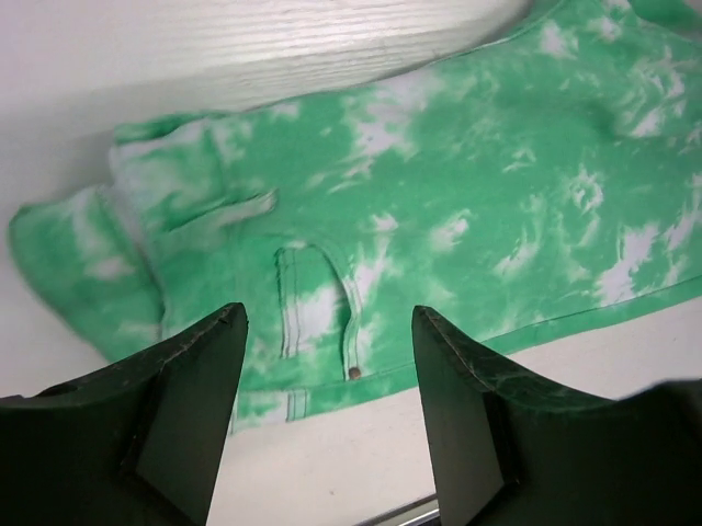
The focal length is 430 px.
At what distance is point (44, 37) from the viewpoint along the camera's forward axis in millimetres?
185

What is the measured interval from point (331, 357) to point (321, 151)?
0.13m

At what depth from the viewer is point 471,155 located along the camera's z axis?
245 millimetres

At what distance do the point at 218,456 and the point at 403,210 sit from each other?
0.16 meters

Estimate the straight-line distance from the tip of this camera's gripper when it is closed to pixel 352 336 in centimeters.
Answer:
12.1

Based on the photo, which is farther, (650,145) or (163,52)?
(650,145)

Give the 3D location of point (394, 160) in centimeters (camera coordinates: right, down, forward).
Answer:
(2.6, -5.4, 21.9)

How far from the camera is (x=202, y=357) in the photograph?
4.19 inches

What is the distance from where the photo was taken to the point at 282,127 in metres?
0.18

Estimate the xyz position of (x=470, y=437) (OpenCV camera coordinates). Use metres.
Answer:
(0.024, 0.032, 0.081)

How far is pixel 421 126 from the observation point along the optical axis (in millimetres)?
214

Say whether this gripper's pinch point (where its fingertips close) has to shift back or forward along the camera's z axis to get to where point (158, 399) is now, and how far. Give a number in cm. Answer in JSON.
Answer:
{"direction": "back", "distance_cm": 6.7}

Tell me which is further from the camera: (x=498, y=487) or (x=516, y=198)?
(x=516, y=198)

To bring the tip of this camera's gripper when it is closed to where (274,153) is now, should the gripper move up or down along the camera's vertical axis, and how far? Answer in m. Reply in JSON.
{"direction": "up", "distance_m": 0.064}

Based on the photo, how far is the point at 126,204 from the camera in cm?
16.2

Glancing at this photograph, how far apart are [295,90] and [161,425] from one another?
7.43 inches

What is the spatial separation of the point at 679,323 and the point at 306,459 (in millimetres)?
373

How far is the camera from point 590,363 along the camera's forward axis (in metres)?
0.39

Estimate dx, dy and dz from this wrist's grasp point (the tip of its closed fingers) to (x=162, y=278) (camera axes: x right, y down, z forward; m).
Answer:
(-0.072, -0.012, 0.035)

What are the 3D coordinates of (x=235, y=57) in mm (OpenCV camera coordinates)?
(-53, -104, 211)

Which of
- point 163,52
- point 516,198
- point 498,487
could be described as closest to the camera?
point 498,487

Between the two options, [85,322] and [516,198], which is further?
[516,198]

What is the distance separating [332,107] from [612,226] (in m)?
0.25

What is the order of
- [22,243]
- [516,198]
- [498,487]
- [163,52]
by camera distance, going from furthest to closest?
1. [516,198]
2. [163,52]
3. [22,243]
4. [498,487]

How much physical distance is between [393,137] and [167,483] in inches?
6.80

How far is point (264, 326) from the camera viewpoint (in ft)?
0.79

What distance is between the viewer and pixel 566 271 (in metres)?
0.31
